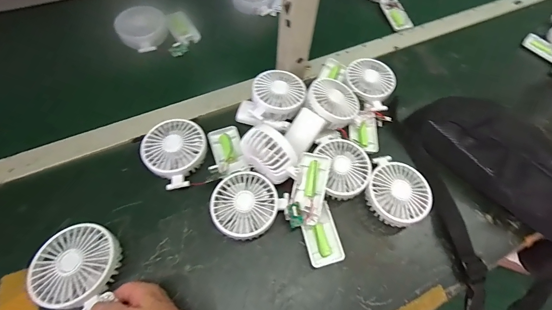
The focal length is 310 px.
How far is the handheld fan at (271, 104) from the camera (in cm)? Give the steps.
Edge pixels: (284, 70), (255, 125)
True size ≈ 10.6 cm
Apparent size = √((284 - 255)² + (125 - 70)²) = 62 px
Distance = focal length × true size / apparent size = 310 × 10.6 / 62 = 53.0 cm
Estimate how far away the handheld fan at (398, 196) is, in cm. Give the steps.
Edge pixels: (397, 161), (397, 227)
True size ≈ 9.9 cm
Apparent size = 227 - 161 = 66 px
Distance = focal length × true size / apparent size = 310 × 9.9 / 66 = 46.5 cm
